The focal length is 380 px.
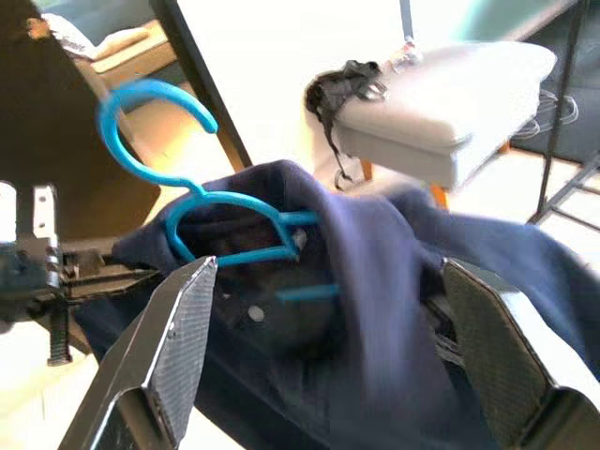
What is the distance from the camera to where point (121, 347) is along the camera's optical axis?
0.238 feet

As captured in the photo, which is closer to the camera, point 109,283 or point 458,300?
point 458,300

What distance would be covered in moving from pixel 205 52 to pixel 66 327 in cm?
96.0

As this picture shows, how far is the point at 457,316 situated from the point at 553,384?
0.04 m

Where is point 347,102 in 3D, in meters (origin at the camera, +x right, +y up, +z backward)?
(0.138, 0.339, -1.118)

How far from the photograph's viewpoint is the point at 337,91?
1.12m

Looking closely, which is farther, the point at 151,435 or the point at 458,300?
the point at 458,300

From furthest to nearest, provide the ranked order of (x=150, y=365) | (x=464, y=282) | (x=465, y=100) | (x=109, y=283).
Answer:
(x=465, y=100) → (x=109, y=283) → (x=464, y=282) → (x=150, y=365)

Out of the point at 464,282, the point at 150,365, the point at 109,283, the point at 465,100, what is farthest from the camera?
the point at 465,100

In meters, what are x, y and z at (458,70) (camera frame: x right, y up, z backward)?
(0.441, 0.409, -1.056)

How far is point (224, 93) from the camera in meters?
1.09

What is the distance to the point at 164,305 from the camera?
0.08 meters

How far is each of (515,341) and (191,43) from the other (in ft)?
3.62

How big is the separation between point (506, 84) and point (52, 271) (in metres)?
1.07

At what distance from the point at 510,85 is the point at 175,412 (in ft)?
3.69

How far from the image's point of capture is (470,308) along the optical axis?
0.302 ft

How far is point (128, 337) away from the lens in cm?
7.4

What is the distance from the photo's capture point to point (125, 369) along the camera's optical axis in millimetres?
68

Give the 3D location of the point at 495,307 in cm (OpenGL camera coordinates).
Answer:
(4.2, -1.9, -8.2)

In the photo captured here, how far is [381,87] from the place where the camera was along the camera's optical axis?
1.10 meters

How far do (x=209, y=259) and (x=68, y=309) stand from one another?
17.9 cm

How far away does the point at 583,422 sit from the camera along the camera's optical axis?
2.57 inches
